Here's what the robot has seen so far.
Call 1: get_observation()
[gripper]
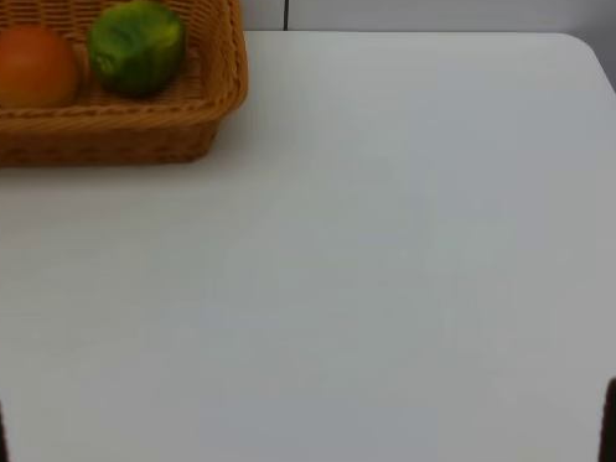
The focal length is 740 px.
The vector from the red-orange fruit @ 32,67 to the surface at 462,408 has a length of 13.8 in.
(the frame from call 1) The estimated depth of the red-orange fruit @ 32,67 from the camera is 19.7 in.
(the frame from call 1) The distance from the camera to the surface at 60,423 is 15.5 in.
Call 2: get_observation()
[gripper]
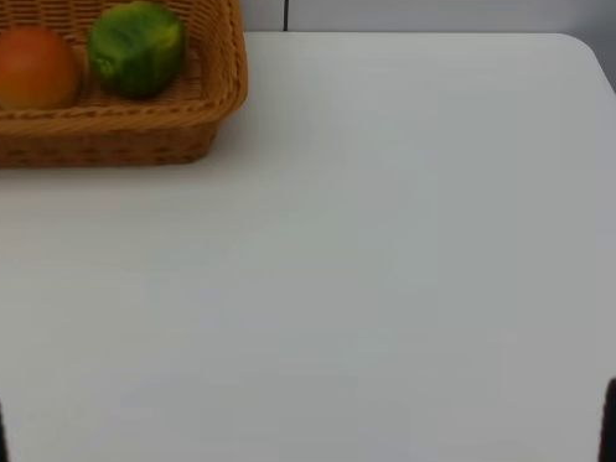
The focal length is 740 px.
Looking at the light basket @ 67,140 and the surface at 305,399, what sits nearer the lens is the surface at 305,399.
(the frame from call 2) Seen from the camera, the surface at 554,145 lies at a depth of 22.3 in.
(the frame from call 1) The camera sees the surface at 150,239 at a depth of 19.0 in.
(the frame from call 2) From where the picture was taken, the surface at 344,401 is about 16.2 in away.
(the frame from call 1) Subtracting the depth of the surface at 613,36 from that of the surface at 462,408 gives -9.5 in.
